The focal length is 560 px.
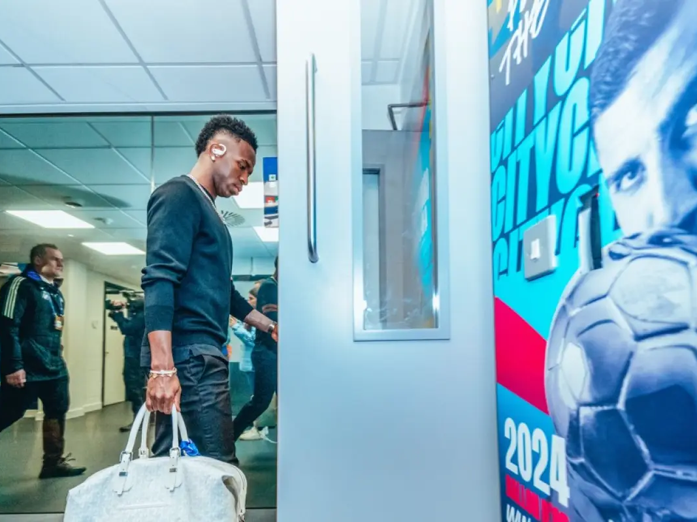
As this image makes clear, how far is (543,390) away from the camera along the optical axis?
3.30 ft

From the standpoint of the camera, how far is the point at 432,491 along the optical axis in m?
1.22

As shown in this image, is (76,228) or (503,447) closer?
(503,447)

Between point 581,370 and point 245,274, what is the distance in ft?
10.8

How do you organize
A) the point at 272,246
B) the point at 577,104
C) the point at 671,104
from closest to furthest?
the point at 671,104 → the point at 577,104 → the point at 272,246

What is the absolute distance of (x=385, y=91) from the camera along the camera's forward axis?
77.0 inches

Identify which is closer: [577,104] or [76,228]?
[577,104]

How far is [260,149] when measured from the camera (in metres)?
3.91

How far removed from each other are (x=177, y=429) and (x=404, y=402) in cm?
49

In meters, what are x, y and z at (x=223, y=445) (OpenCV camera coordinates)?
(-0.35, 0.51, 1.57)

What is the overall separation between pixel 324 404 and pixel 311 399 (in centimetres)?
3

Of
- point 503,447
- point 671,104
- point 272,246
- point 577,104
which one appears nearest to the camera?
point 671,104

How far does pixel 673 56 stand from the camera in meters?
0.66

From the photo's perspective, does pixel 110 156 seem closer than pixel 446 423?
No

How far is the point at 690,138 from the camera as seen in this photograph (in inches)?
24.7

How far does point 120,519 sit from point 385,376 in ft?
1.99

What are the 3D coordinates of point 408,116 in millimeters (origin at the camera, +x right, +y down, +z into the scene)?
(203, -488, 1900)

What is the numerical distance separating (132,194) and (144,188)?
0.37 ft

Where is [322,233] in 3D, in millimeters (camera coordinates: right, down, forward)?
(-59, -61, 1276)

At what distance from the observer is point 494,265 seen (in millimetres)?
1267

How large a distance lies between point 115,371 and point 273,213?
5.78 ft

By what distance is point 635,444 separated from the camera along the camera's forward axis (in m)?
0.75

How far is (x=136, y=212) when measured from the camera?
4822mm
